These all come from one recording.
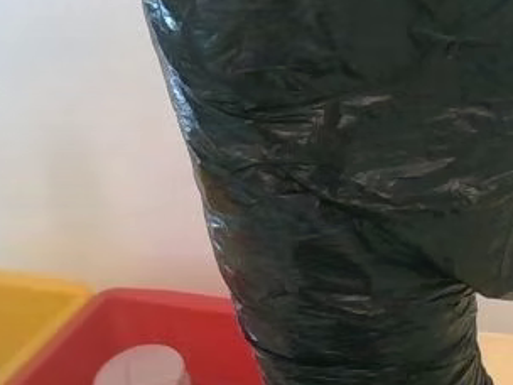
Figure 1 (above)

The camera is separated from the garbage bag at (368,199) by 9.5 centimeters.
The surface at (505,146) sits 9.2 centimeters from the camera.
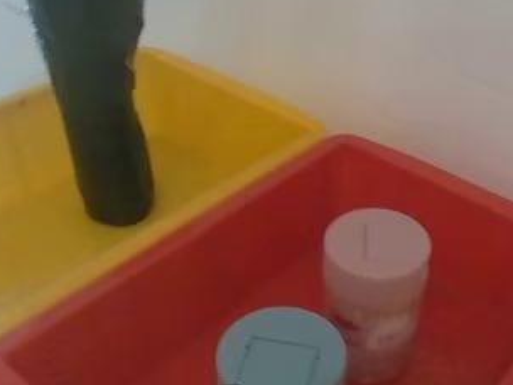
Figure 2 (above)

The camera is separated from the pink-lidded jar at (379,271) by 28.4 centimeters.
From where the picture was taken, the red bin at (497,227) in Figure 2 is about 33.7 centimeters away.
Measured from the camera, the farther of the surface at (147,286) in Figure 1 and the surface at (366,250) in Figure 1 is the surface at (147,286) in Figure 1.
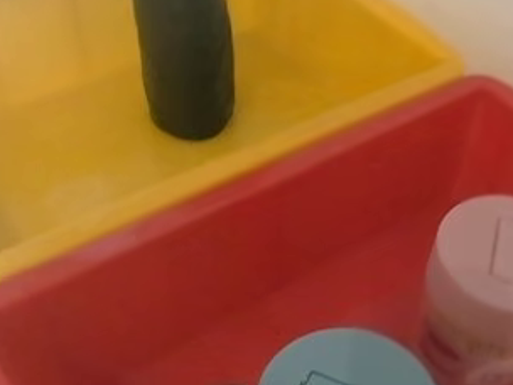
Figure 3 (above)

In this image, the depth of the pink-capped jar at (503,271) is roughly 19.8 centimeters.
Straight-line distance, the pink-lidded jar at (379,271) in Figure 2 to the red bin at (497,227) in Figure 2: 9.2 centimeters.
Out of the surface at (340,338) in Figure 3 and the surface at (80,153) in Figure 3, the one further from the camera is the surface at (80,153) in Figure 3.
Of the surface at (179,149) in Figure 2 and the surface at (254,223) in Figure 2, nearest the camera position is the surface at (254,223) in Figure 2.
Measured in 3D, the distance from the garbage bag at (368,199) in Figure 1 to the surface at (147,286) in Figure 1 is 46.9 centimeters.
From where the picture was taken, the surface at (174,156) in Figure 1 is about 48.0 centimeters away.
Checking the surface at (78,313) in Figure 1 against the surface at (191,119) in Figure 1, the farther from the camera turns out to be the surface at (78,313) in Figure 1.
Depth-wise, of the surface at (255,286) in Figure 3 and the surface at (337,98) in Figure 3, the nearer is the surface at (255,286) in Figure 3.
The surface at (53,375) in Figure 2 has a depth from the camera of 29.2 centimeters.
